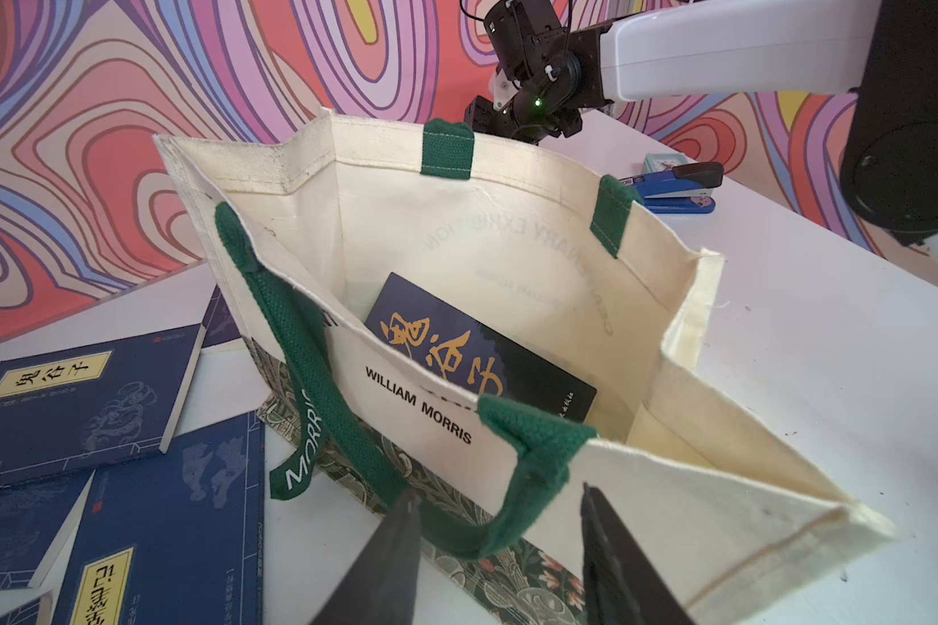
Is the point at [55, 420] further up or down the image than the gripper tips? Up
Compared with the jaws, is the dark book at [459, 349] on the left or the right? Left
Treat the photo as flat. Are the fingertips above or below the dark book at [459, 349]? Below
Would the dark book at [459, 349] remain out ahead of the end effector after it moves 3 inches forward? Yes
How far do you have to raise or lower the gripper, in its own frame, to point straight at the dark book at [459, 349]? Down: 3.6 inches
